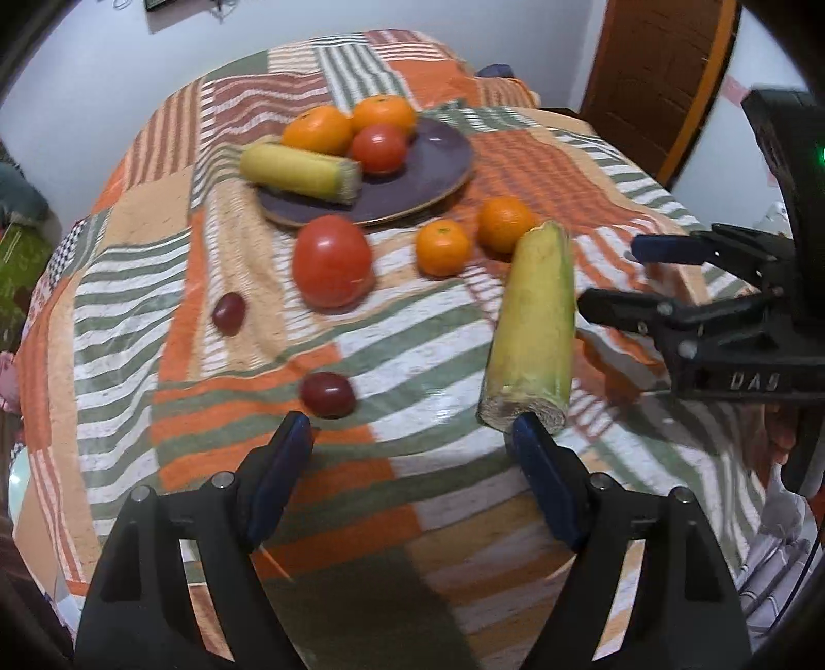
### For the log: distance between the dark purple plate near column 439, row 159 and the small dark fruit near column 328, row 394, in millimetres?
221mm

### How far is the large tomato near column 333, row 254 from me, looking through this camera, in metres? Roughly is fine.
0.15m

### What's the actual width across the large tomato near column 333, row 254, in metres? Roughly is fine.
0.04m

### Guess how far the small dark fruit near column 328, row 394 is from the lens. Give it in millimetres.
131mm

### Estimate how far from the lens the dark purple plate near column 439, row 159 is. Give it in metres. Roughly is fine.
0.25m

